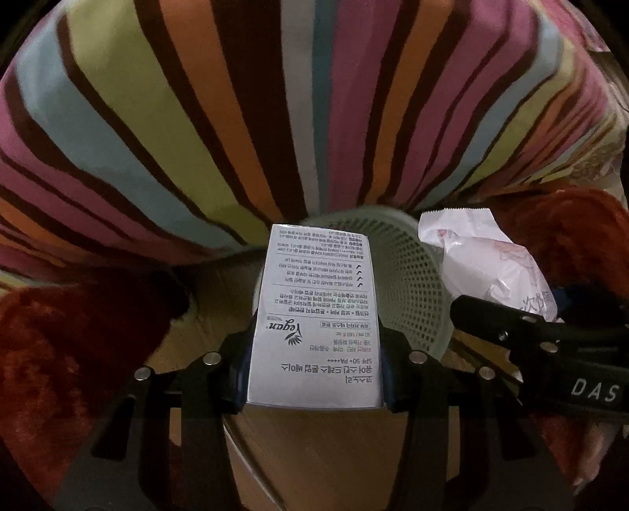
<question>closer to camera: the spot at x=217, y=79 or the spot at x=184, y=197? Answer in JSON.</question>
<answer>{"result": "spot at x=217, y=79"}</answer>
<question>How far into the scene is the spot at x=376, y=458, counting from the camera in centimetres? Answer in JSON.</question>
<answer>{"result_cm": 45.2}</answer>
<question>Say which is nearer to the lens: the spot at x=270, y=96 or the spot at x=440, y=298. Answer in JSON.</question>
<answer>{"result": "spot at x=270, y=96"}</answer>
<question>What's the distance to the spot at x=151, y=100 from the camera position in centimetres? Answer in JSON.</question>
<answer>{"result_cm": 7.2}</answer>
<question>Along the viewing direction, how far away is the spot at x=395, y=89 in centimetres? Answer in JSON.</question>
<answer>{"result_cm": 10.4}</answer>
